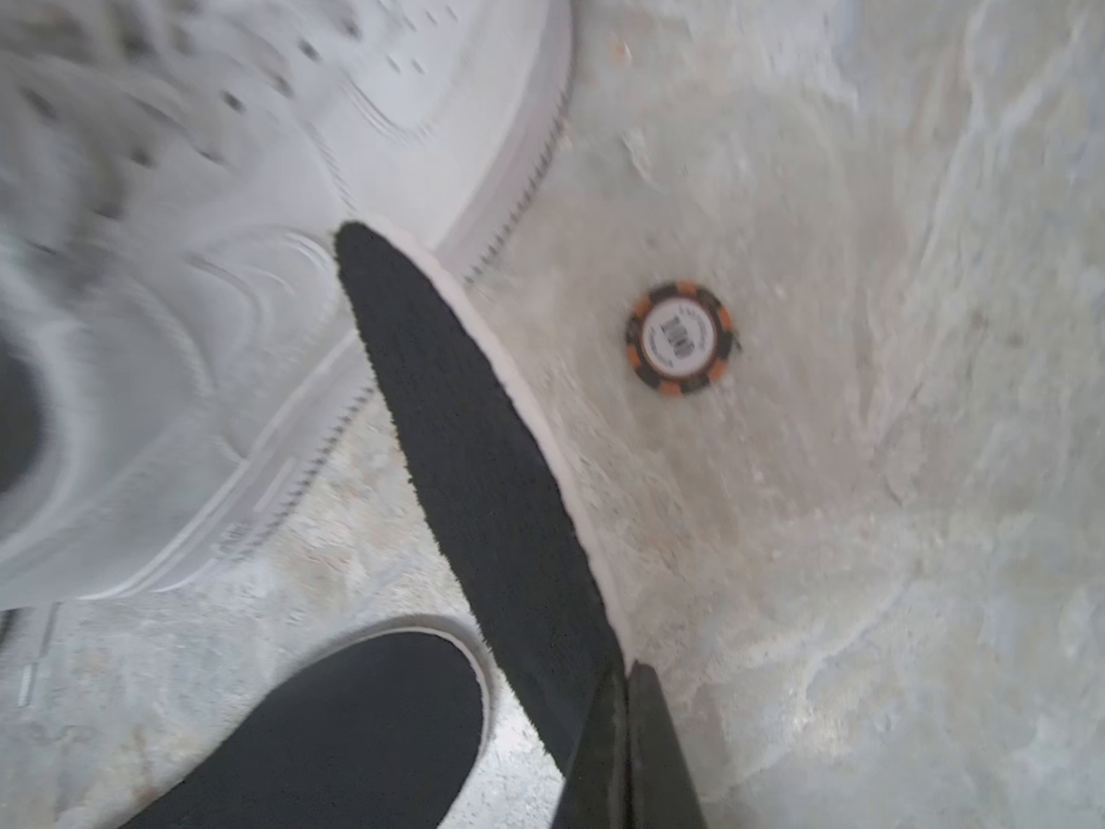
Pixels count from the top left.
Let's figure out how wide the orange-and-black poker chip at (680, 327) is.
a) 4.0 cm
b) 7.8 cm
a) 4.0 cm
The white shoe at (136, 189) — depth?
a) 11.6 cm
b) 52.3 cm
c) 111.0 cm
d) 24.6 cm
a) 11.6 cm
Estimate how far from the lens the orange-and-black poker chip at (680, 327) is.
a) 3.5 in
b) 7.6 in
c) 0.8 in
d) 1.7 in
b) 7.6 in
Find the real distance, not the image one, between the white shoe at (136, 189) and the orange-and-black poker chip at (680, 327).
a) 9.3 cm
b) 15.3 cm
b) 15.3 cm
